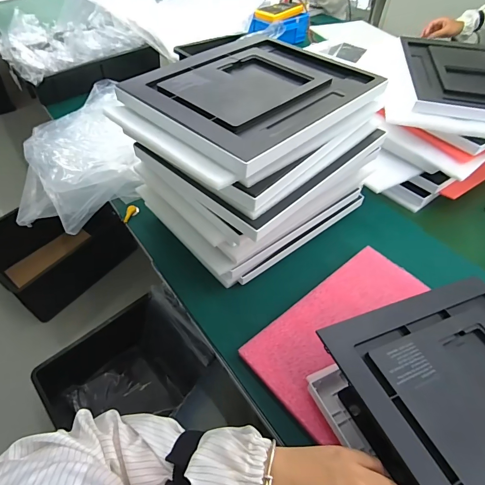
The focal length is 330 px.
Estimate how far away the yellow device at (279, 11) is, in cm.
115.8
